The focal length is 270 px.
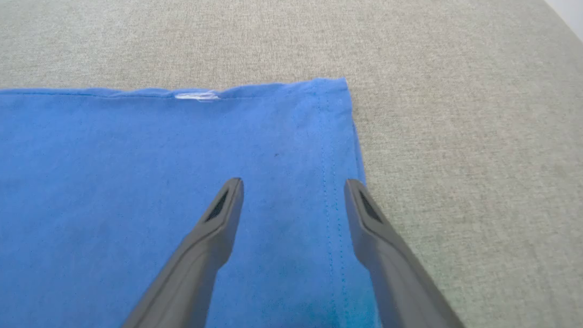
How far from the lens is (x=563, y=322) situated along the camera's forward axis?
115mm

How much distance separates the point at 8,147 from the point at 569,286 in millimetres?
297

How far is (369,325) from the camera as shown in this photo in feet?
0.353

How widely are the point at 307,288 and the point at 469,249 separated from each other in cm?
8.0

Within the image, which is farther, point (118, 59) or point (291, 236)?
point (118, 59)

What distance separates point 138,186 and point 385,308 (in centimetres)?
12.3

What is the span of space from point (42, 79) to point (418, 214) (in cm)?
24.9

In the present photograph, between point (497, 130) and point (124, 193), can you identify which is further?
point (497, 130)

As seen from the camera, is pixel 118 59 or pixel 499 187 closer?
pixel 499 187

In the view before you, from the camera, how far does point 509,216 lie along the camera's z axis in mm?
134

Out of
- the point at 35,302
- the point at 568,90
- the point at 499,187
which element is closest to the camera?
the point at 35,302

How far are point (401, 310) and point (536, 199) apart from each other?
0.432 ft

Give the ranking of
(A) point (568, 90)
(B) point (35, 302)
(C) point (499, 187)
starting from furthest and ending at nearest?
1. (A) point (568, 90)
2. (C) point (499, 187)
3. (B) point (35, 302)

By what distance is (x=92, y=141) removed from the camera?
0.142 metres

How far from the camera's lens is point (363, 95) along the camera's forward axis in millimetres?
165

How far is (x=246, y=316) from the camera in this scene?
0.363ft

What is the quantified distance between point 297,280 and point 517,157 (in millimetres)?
143

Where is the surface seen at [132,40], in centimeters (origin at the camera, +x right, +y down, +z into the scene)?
(-11.8, -9.1, 19.0)

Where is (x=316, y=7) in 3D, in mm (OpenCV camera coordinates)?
(21, -130, 213)

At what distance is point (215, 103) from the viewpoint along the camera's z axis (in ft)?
0.504

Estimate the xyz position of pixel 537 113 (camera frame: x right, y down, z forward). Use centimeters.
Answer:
(16.1, -3.3, 16.5)

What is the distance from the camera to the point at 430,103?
0.163m

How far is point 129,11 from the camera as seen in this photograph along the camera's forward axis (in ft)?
0.692
